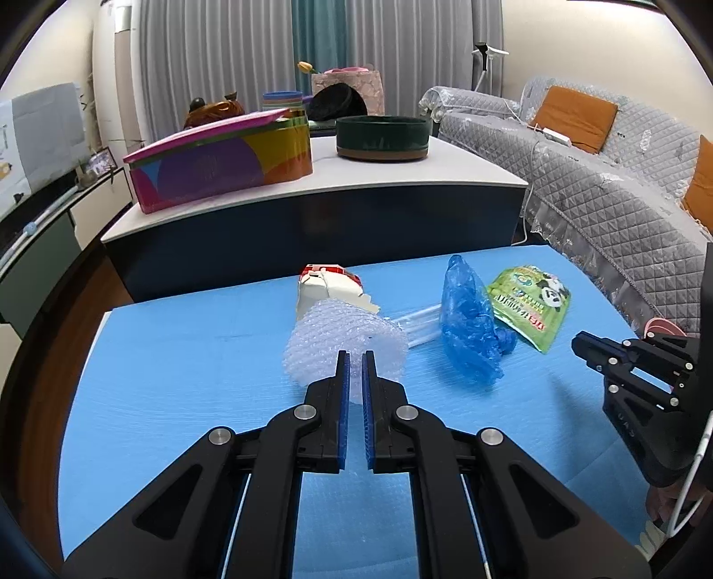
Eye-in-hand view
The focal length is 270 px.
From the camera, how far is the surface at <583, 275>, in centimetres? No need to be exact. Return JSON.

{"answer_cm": 31}

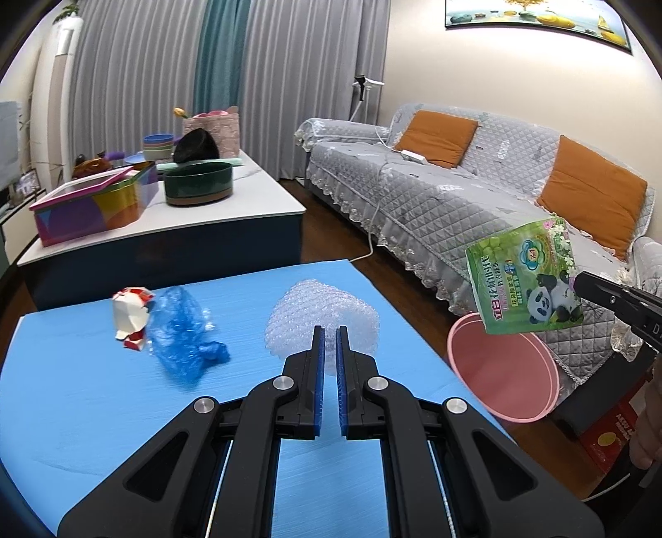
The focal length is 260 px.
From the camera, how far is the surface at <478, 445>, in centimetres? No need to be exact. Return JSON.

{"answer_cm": 5}

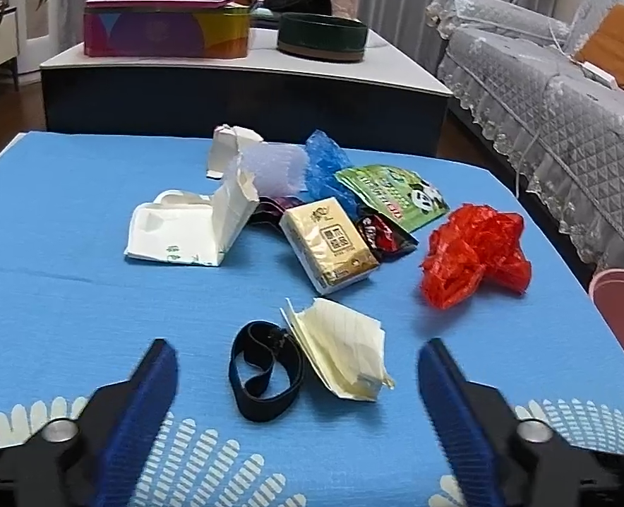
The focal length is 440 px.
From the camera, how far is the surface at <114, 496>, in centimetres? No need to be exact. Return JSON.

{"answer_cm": 7}

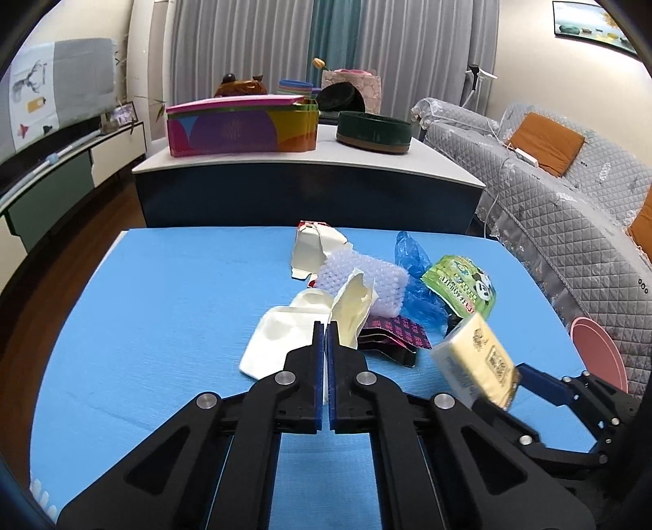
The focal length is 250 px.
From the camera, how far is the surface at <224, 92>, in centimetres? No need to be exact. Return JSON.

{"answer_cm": 37}

